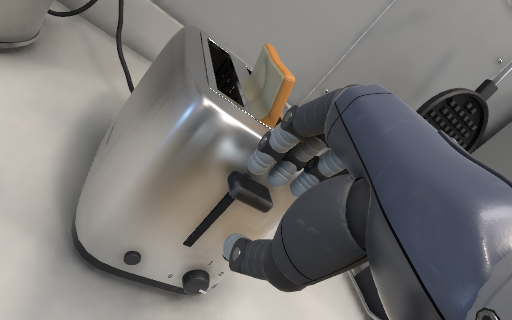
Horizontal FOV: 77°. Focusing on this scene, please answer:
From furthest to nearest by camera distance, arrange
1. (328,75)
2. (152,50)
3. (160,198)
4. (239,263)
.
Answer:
1. (328,75)
2. (152,50)
3. (160,198)
4. (239,263)

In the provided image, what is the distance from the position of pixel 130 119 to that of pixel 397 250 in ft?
0.808

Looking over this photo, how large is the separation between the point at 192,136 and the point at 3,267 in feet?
0.530

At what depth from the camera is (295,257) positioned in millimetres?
110

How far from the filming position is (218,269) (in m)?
0.289

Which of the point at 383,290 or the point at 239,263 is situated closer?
the point at 383,290

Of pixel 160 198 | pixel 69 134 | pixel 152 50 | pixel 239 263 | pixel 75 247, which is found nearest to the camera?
pixel 239 263

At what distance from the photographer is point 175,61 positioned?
0.841ft

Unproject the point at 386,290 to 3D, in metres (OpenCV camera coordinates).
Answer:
(0.033, 0.033, 0.080)

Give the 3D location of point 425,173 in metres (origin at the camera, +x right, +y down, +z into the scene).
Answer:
(0.043, 0.003, 0.081)

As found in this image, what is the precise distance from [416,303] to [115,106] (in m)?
0.480

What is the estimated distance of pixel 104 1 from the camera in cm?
61.5

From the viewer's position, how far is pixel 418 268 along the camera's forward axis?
70 mm

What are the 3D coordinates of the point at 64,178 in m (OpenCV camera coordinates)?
(-0.187, 0.018, 0.314)

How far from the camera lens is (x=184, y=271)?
0.916 ft

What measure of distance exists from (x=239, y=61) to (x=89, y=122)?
0.667 ft

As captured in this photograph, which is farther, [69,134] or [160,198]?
[69,134]

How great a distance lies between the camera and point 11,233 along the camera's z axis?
244mm

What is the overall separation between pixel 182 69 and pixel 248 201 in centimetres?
10.8

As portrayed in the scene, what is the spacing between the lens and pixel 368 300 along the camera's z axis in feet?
1.724

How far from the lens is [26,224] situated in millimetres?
257

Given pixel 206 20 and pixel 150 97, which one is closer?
pixel 150 97

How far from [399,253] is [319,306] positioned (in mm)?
417
